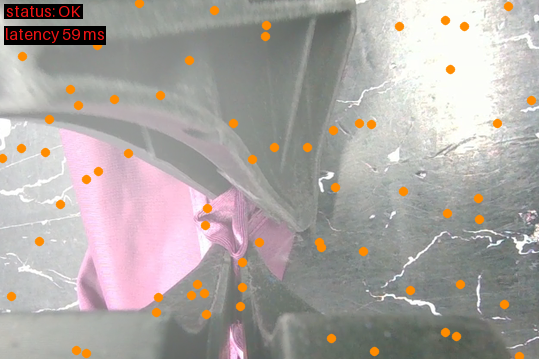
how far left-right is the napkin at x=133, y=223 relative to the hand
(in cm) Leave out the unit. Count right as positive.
-5.2
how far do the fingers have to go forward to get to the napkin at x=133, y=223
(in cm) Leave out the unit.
2.8
